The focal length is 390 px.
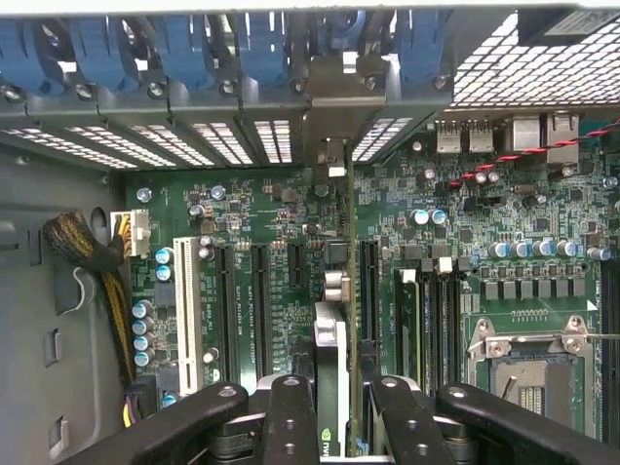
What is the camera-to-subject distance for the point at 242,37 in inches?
3.80

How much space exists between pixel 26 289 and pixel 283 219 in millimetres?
123

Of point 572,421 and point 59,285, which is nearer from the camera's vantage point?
point 59,285

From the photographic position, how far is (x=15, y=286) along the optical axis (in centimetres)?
13.9

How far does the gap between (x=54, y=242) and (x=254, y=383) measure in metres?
0.129

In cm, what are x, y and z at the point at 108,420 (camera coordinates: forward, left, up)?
(20.0, 10.7, -10.0)

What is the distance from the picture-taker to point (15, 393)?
0.451 ft

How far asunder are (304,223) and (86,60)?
141 mm

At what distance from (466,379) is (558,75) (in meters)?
0.166

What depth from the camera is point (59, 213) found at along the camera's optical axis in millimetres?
167

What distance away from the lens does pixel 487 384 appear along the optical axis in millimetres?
224

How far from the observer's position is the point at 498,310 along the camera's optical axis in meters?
0.224

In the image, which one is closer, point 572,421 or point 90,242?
point 90,242

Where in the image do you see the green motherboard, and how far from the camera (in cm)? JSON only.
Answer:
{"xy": [485, 195], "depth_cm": 22.2}

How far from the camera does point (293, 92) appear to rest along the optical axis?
11.2 centimetres

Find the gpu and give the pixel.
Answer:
(330,350)

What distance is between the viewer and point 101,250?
6.20 inches

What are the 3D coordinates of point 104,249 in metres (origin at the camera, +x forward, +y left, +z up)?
(0.160, 0.086, -0.007)
